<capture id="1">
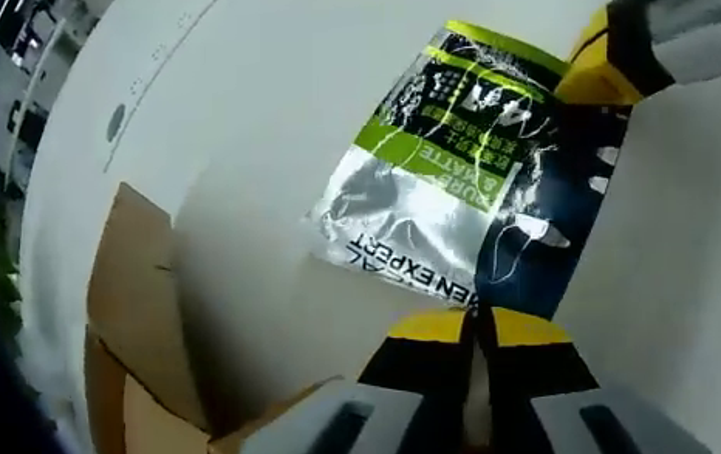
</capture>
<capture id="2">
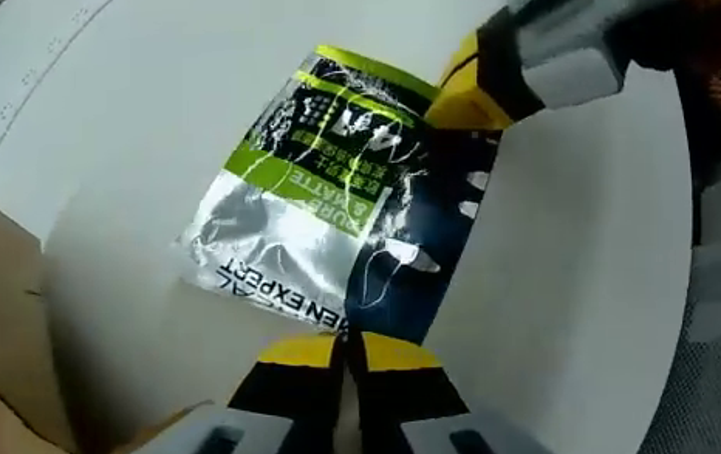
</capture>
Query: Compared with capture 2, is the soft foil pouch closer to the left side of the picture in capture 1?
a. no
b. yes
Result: a
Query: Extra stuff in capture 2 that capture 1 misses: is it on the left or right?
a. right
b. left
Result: a
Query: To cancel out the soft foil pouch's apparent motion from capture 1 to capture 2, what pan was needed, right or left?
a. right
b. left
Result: b
